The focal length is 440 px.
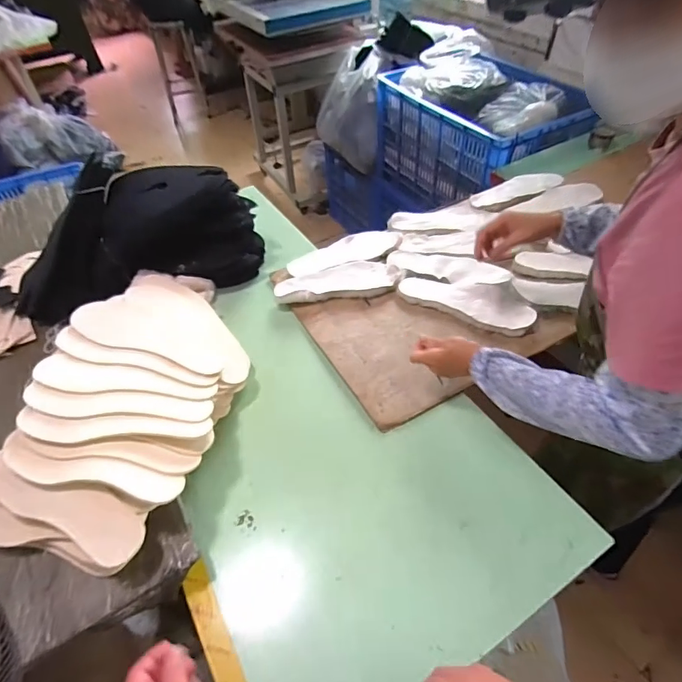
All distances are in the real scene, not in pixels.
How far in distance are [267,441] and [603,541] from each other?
0.51 metres

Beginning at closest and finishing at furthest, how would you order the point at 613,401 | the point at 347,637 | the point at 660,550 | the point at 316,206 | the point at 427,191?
the point at 613,401, the point at 347,637, the point at 660,550, the point at 427,191, the point at 316,206

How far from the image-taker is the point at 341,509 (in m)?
0.64

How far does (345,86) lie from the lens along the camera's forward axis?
5.657 ft

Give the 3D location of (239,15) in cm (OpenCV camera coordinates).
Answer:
(-43.5, -139.1, 188.2)

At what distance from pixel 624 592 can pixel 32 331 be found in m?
1.55

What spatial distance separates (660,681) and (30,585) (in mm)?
1356

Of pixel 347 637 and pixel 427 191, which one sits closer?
pixel 347 637

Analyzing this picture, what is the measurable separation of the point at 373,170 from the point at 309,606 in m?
1.69

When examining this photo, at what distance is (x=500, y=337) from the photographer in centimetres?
83.6

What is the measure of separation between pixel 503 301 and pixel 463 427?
0.998 feet

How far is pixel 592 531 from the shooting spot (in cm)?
59.2

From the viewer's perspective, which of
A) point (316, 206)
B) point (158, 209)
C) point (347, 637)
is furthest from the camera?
point (316, 206)

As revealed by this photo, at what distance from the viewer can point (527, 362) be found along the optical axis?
2.048 feet

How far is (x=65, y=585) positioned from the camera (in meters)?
0.55

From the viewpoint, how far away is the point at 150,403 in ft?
2.16

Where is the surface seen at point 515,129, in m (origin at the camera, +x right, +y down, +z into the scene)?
(0.522, -0.633, 1.323)

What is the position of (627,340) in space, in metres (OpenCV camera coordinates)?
(0.292, -0.001, 0.448)

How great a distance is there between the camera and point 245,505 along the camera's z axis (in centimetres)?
65.4

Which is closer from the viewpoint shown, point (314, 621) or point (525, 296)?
point (314, 621)

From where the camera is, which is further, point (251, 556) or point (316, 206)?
point (316, 206)

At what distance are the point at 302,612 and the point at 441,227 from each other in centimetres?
84.9

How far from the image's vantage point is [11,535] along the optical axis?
567 millimetres
